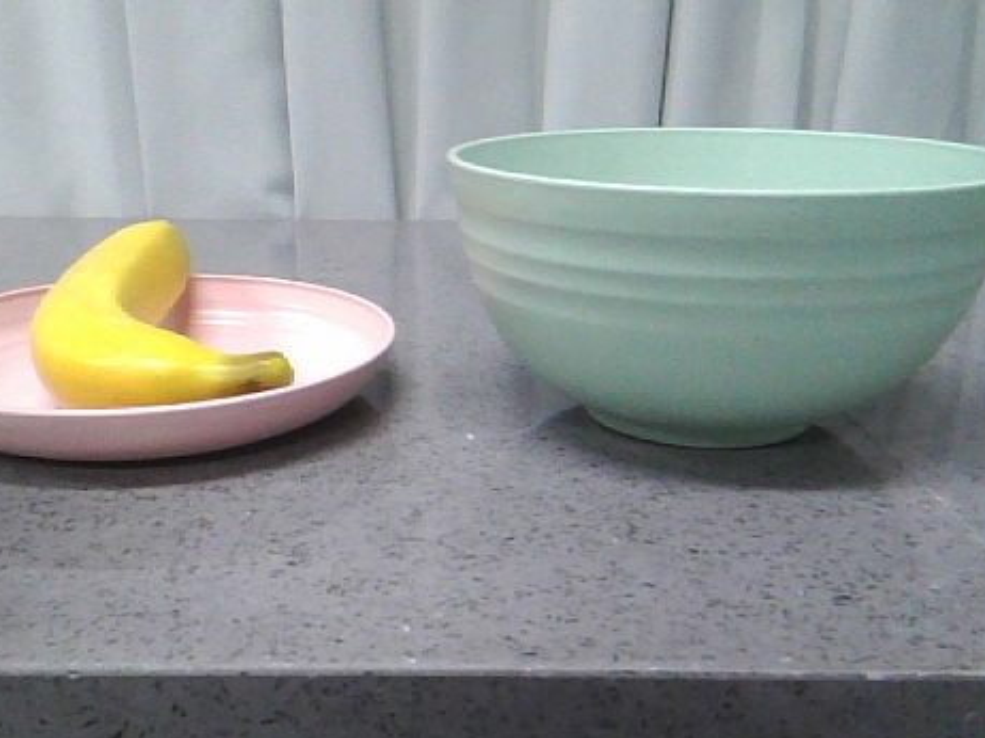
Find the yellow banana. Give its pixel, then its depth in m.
(99, 338), 0.358 m
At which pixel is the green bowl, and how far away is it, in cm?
(674, 286), 30.8 cm
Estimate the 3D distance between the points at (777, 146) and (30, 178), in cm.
61.1
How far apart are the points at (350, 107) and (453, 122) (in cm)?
7.9
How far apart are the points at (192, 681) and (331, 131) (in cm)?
64.4
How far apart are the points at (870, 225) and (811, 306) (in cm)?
2.7
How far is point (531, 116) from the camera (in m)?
0.825
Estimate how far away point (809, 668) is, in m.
0.251
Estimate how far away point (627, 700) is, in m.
0.252
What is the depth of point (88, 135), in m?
0.831
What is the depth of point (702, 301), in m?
0.308
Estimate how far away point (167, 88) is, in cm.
79.5
